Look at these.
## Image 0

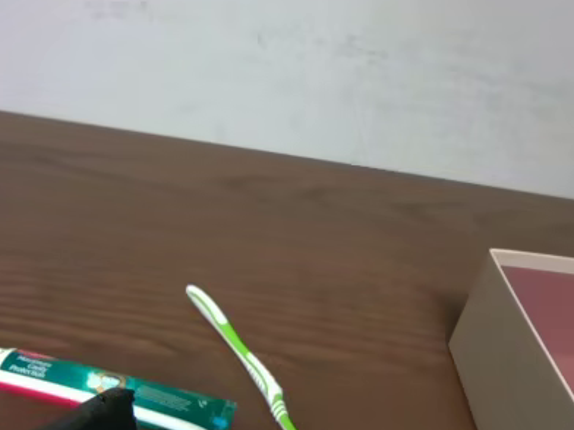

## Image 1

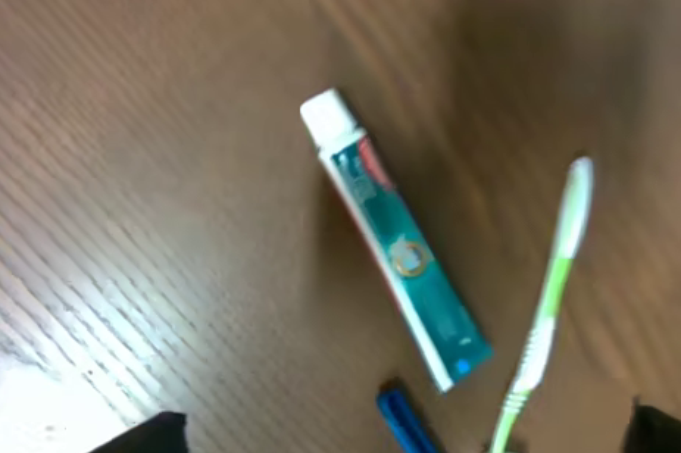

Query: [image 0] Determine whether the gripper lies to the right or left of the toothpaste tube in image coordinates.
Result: right
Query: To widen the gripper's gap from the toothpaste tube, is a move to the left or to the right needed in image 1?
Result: left
